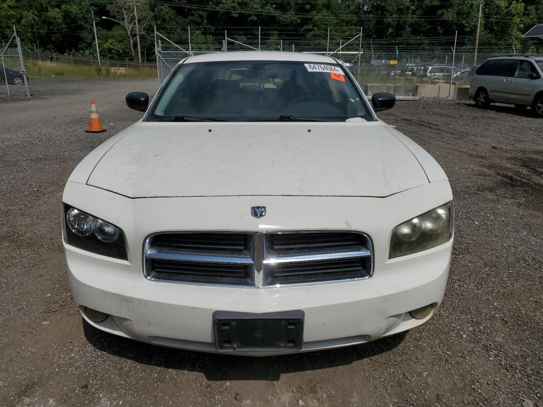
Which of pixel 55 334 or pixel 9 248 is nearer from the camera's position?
pixel 55 334

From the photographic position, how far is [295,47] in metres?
27.0

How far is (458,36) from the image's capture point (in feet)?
195

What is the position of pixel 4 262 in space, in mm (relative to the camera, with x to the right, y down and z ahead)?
(-2125, 470, 3365)

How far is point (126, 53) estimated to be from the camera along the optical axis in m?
64.4

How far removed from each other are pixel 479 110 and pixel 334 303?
15234 millimetres

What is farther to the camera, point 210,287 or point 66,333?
point 66,333

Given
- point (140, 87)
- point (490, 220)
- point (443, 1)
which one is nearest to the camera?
point (490, 220)

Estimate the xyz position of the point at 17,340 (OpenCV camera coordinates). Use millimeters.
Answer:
(-1445, 777, 2406)

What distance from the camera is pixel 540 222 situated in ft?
14.1

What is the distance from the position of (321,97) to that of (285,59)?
557 millimetres

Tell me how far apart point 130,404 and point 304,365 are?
0.87m

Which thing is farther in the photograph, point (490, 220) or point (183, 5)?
point (183, 5)

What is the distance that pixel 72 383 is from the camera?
207cm

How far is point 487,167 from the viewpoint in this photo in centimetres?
662

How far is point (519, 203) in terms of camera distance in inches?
194

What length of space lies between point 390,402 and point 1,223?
13.0 feet

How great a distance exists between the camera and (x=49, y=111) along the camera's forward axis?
13.5 metres

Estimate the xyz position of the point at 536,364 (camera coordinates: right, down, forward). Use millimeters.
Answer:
(1388, 845, 2223)

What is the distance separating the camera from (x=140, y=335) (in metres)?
1.92

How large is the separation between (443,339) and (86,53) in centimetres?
7205

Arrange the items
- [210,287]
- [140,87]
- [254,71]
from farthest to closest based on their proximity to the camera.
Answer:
[140,87]
[254,71]
[210,287]

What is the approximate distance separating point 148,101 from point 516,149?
733 cm
